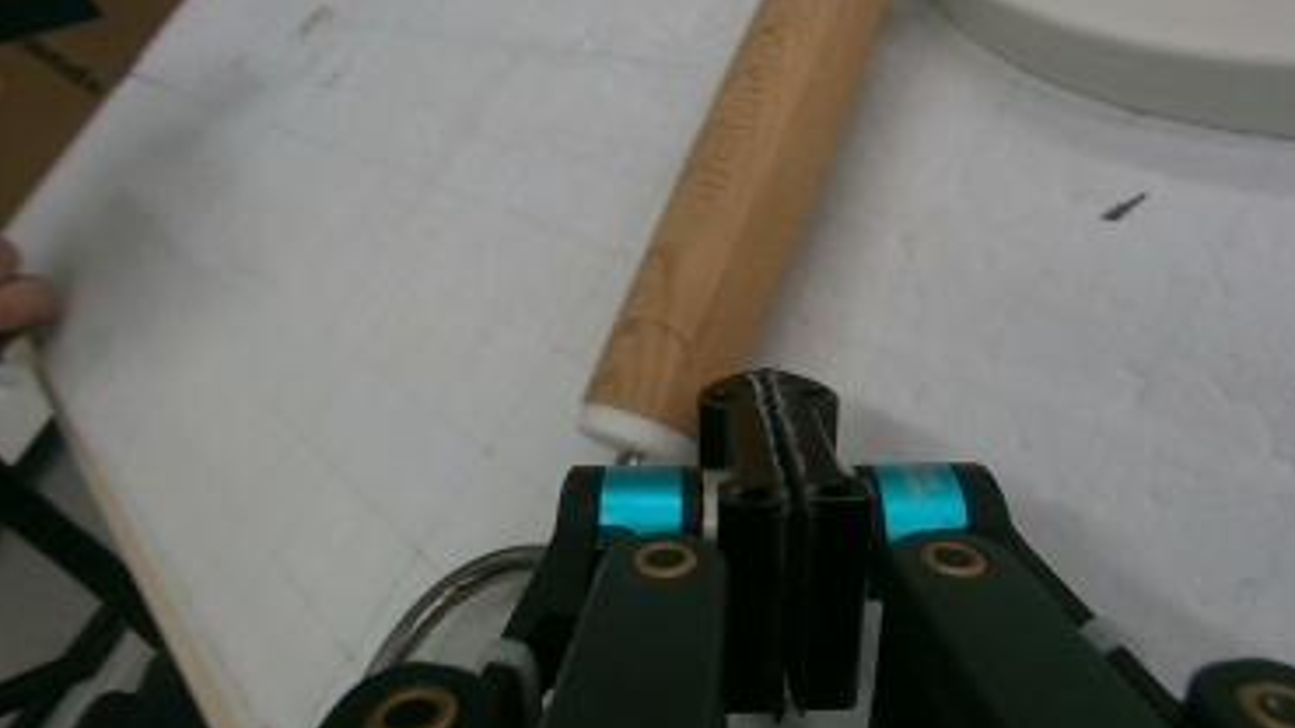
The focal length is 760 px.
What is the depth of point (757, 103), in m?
0.13
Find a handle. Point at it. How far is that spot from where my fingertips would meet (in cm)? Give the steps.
Where the fingertips would meet: pixel (741, 467), depth ≈ 11.2 cm
Handle: pixel (729, 225), depth ≈ 12.3 cm
Ahead = object depth − fingertip depth = 12.3 − 11.2 = 1.1 cm
Right of the fingertips ≈ -0.1 cm
Down from the fingertips ≈ -3.8 cm
Straight-line distance = √(ahead² + right² + down²) = √(1.1² + (-0.1)² + (-3.8)²) = 4.0 cm
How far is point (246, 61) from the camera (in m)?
0.32
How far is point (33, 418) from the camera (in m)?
1.58
